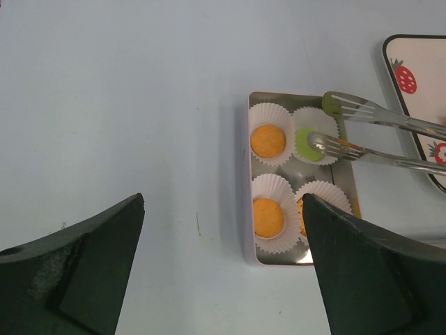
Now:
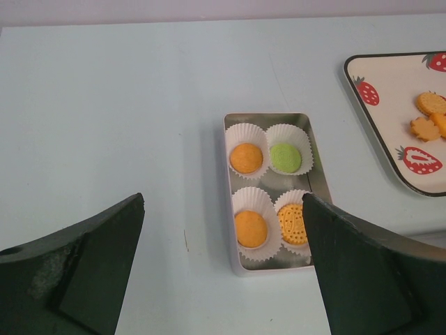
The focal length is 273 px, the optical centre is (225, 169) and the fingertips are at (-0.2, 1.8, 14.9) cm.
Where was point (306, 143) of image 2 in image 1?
[335, 131]
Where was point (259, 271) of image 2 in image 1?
[273, 265]
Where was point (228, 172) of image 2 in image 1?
[249, 154]
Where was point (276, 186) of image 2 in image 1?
[298, 175]
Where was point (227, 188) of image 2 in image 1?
[247, 171]
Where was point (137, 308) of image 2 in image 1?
[144, 290]
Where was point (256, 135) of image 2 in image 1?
[280, 117]
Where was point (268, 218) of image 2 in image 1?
[286, 208]
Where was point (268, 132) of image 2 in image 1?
[294, 115]
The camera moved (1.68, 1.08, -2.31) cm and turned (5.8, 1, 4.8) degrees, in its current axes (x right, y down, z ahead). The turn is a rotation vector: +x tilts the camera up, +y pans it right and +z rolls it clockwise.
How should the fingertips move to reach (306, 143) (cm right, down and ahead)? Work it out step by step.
Same point in image 1: (335, 131)
Lens distortion: small
With the camera's turn undone = (335, 131) rotated by (-5.8, -1, -4.8) degrees = (326, 150)
Parallax in x = 326 − 306 = 20 px
Pixels from centre = 326 − 225 = 101 px
Depth = (focal length × move right − pixels from centre × move ahead) ÷ parallax = (273 × 1.68 − 101 × (-2.31)) ÷ 20 = (458.64 − (-233.31)) ÷ 20 = 691.95 ÷ 20 = 34.6 cm
Right of the camera = (x − centre x) × depth ÷ focal length = (306 − 225) × 34.6 ÷ 273 = 10.3 cm
Down from the camera = (y − centre y) × depth ÷ focal length = (143 − 169) × 34.6 ÷ 273 = -3.3 cm
Offset = (right, down, depth) − fingertips = (10.3, -3.3, 34.6) − (-0.2, 1.8, 14.9) = (10.5, -5.1, 19.7) cm
Is that point where the fingertips would close? no
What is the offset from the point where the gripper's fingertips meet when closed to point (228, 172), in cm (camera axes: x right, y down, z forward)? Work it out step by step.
Same point in image 1: (249, 154)
Lens distortion: small
With the camera's turn undone = (249, 154) rotated by (-5.8, -1, -4.8) degrees = (244, 180)
Parallax in x = 244 − 228 = 16 px
Pixels from centre = 244 − 225 = 19 px
Depth = (focal length × move right − pixels from centre × move ahead) ÷ parallax = (273 × 1.68 − 19 × (-2.31)) ÷ 16 = (458.64 − (-43.89)) ÷ 16 = 502.53 ÷ 16 = 31.4 cm
Right of the camera = (x − centre x) × depth ÷ focal length = (228 − 225) × 31.4 ÷ 273 = 0.3 cm
Down from the camera = (y − centre y) × depth ÷ focal length = (172 − 169) × 31.4 ÷ 273 = 0.3 cm
Offset = (right, down, depth) − fingertips = (0.3, 0.3, 31.4) − (-0.2, 1.8, 14.9) = (0.5, -1.5, 16.5) cm
Is that point where the fingertips would close? no
